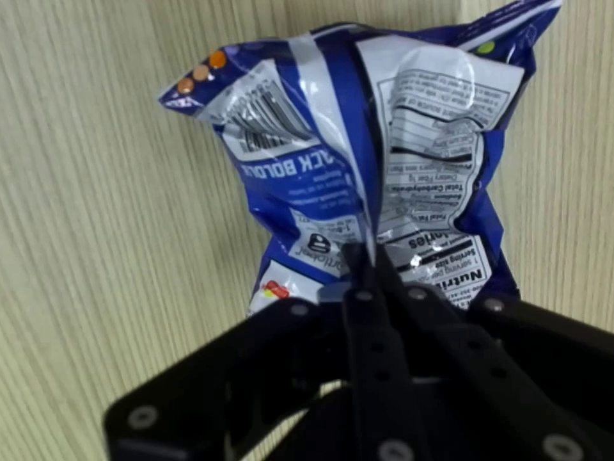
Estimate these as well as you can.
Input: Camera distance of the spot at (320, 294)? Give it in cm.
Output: 16.3 cm.
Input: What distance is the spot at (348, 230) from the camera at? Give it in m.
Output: 0.160 m from the camera.
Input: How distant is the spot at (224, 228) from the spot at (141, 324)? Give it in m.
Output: About 0.067 m.
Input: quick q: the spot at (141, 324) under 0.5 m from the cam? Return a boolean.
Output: true
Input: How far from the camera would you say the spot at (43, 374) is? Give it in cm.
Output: Estimated at 23.7 cm.
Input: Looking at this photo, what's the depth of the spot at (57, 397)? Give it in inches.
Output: The spot at (57, 397) sits about 9.6 in away.
